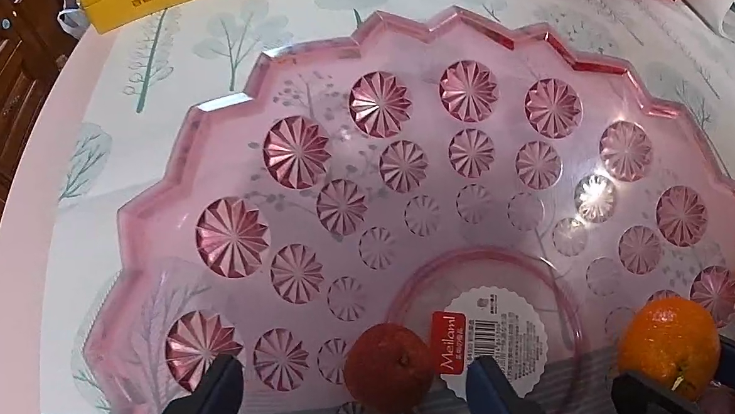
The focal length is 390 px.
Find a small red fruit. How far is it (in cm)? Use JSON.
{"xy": [388, 365], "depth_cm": 13.0}
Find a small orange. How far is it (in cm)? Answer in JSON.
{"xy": [671, 343], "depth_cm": 10.4}
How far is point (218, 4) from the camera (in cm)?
27.2
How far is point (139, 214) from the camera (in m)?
0.116
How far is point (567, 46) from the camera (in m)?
0.142
